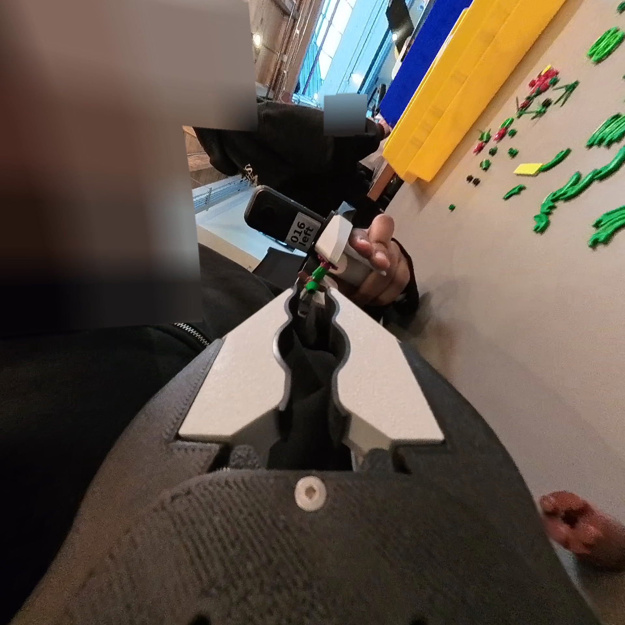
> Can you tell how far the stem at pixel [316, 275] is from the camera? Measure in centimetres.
16.5
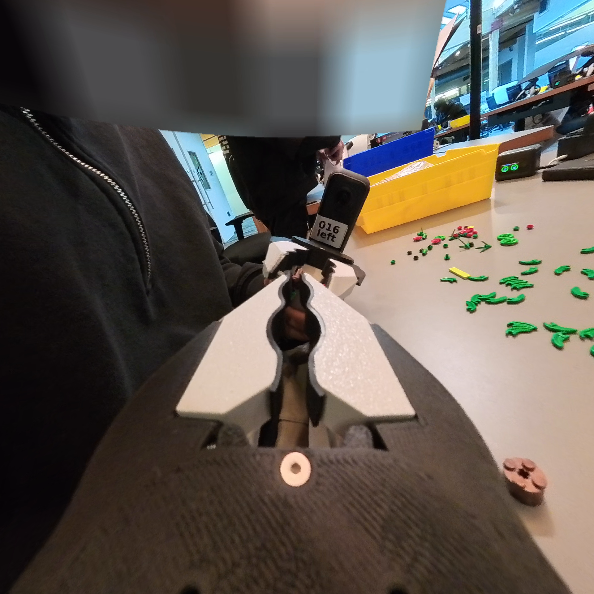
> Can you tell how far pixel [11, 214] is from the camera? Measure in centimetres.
11.6
